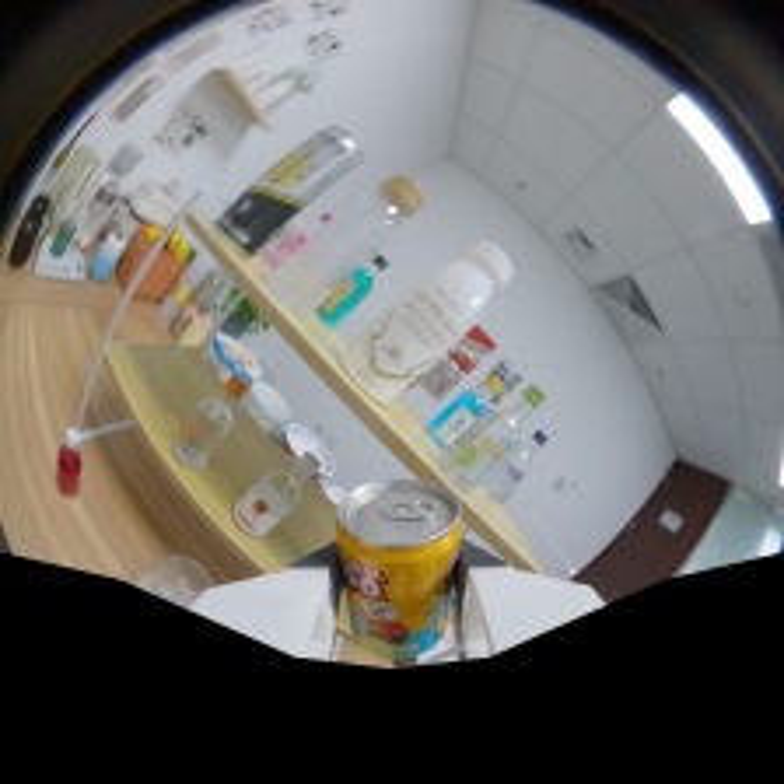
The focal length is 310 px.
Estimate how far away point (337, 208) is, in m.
1.624
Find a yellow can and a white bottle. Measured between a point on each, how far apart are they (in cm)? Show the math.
Yellow can: pixel (397, 544), depth ≈ 9.2 cm
White bottle: pixel (411, 337), depth ≈ 20.4 cm
Offset across the image ≈ 8.8 cm
Depth offset = 20.4 - 9.2 = 11.2 cm
Straight-line distance = √(offset across the image² + depth offset²) = √(8.8² + 11.2²) = 14.2 cm
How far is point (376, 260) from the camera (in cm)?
31.9
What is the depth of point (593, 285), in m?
1.824
